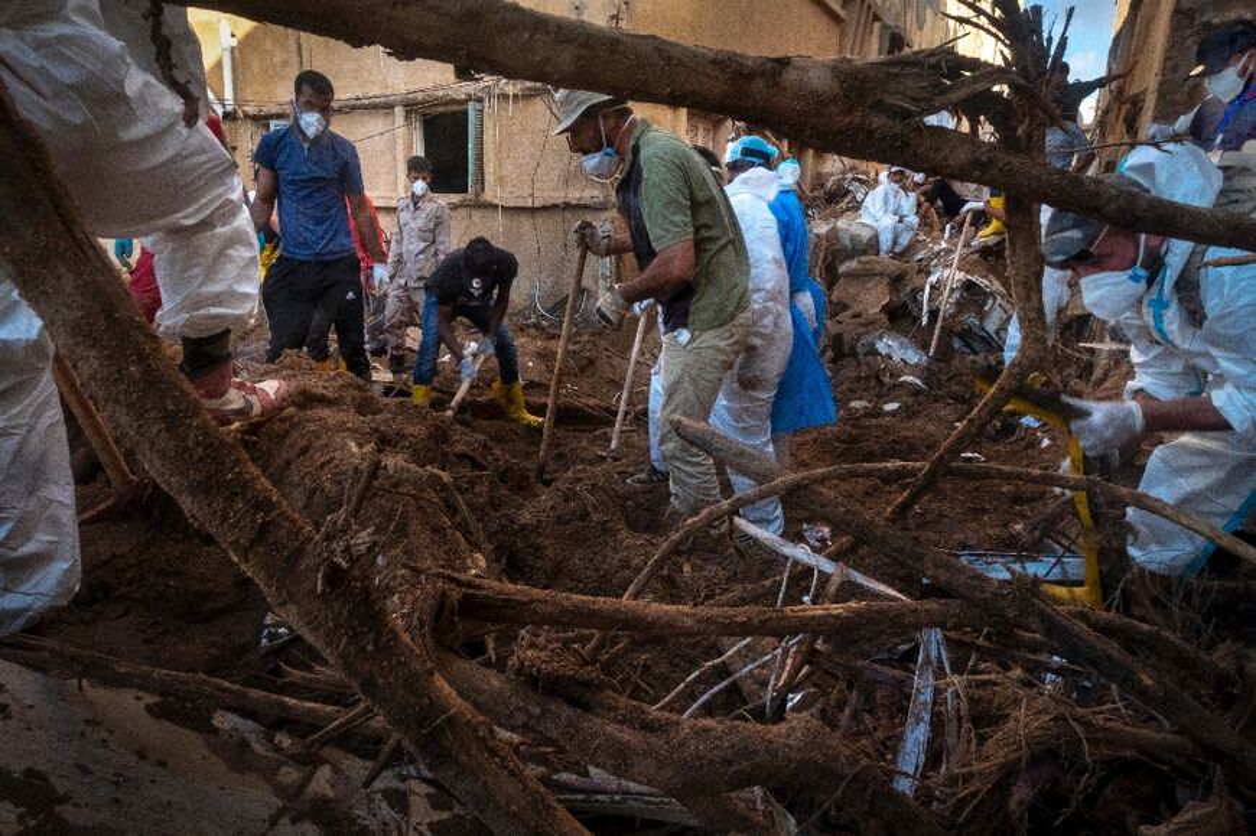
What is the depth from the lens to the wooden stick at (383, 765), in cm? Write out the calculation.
Edges: (398, 738), (365, 789)
True size across the line of sight ~ 12.4 cm
Size in the image = sqrt((398 - 365)**2 + (789 - 738)**2) = 61 px
Focal length ~ 830 px
Distance = focal length * true size / size in the image = 830 * 12.4 / 61 = 168.7 cm
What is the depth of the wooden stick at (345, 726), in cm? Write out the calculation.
Edges: (305, 747), (372, 707)
True size across the line of sight ~ 16.8 cm
Size in the image = sqrt((372 - 305)**2 + (747 - 707)**2) = 78 px
Distance = focal length * true size / size in the image = 830 * 16.8 / 78 = 178.8 cm
